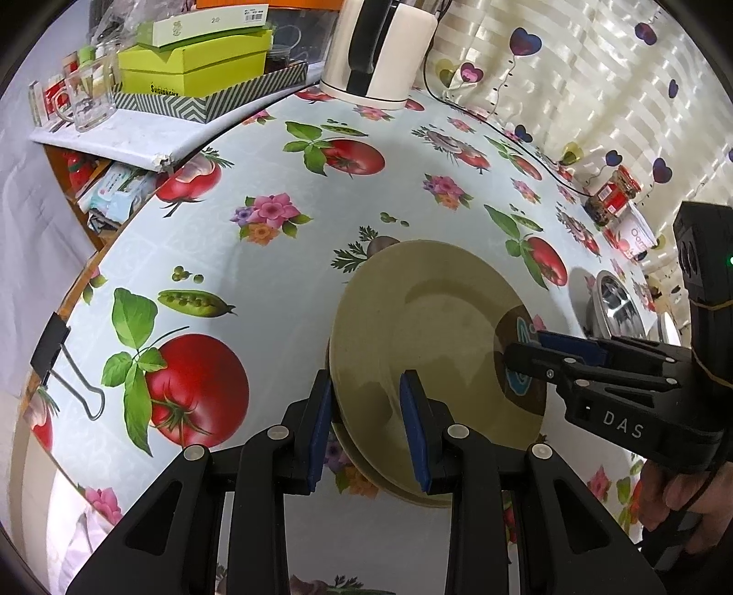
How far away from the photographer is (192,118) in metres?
0.24

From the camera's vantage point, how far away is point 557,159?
466 millimetres

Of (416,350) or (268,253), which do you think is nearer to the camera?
(416,350)

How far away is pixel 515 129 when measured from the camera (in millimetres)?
459

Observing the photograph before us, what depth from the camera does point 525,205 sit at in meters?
0.31

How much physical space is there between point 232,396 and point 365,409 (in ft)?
0.25

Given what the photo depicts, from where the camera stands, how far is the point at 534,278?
9.72 inches

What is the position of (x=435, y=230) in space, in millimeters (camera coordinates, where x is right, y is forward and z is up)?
(62, 234, 67)

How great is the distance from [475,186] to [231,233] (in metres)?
0.27

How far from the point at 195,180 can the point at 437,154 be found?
0.896ft

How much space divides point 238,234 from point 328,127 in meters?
0.19

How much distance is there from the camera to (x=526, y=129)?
1.449 feet

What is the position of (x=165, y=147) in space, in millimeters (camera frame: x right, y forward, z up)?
(-217, 212, 174)

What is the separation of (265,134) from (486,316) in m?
0.28

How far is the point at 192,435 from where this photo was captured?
12.1cm

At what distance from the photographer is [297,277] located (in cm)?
18.1

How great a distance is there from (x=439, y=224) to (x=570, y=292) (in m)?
0.18

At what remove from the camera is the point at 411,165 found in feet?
0.91

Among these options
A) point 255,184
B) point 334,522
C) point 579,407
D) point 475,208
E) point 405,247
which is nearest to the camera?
point 579,407

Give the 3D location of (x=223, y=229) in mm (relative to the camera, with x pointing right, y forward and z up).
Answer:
(-104, 183, 58)

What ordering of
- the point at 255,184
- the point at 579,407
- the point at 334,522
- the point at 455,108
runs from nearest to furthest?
1. the point at 579,407
2. the point at 334,522
3. the point at 255,184
4. the point at 455,108

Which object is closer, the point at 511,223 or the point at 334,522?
the point at 334,522

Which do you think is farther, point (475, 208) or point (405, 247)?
point (475, 208)
